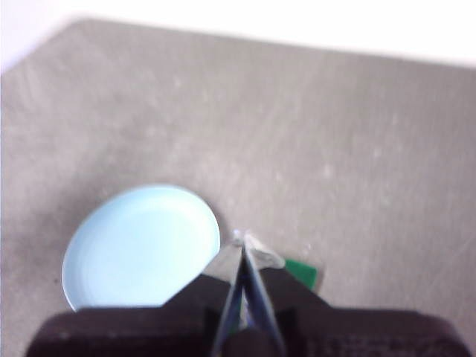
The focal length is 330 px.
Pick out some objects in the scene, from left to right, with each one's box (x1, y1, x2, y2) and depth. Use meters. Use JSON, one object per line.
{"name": "light blue plate", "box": [62, 185, 219, 310], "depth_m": 0.452}
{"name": "green block", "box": [285, 260, 318, 289], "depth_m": 0.381}

